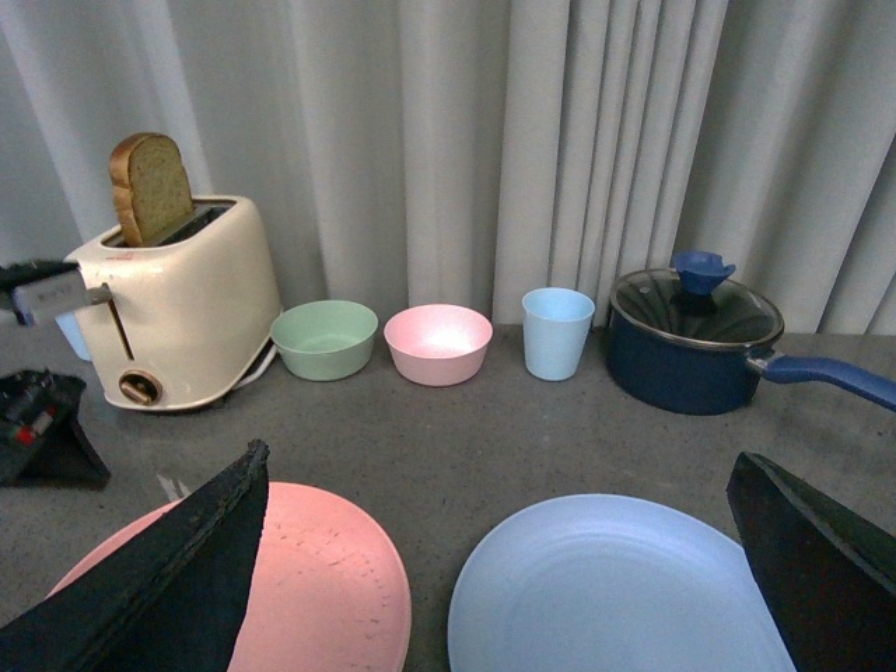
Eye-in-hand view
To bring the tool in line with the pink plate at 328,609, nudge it left.
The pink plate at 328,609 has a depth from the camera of 14.2 in.
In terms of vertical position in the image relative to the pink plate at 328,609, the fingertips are further up.
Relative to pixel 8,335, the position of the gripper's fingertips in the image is lower.
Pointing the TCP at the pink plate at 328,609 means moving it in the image down.
